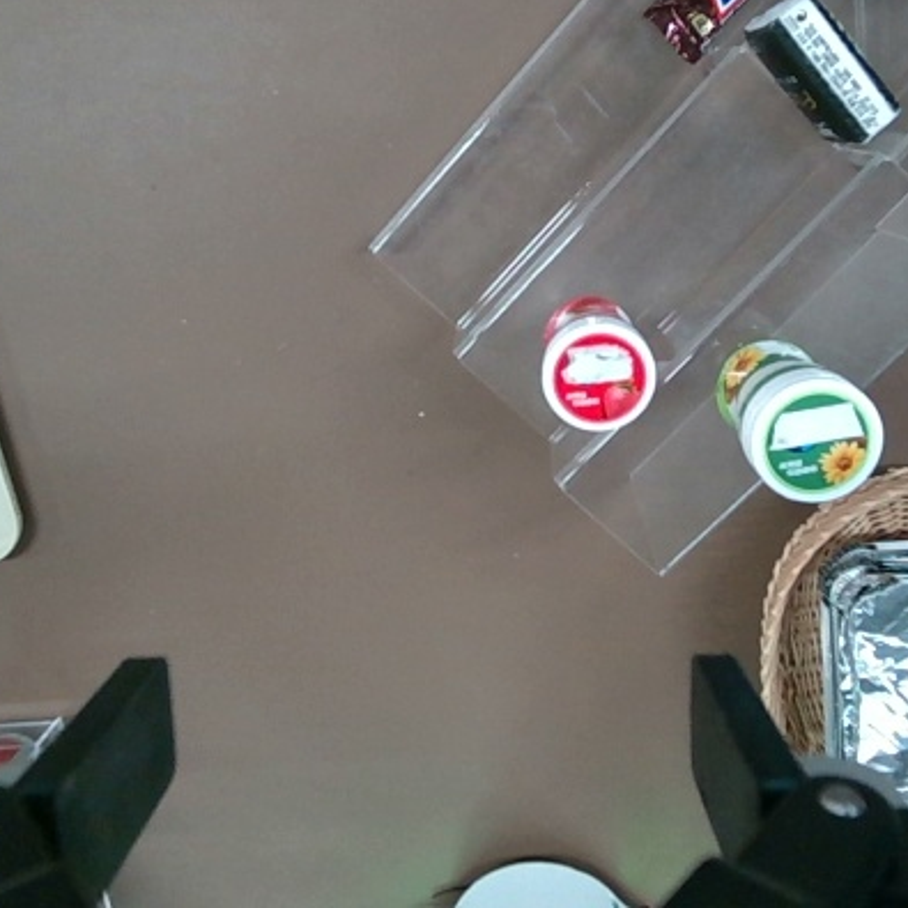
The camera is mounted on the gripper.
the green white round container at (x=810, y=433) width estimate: 5.0 centimetres
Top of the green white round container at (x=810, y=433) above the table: 23.6 centimetres
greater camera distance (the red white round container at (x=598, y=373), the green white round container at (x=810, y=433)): the red white round container
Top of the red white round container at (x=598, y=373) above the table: 17.3 centimetres
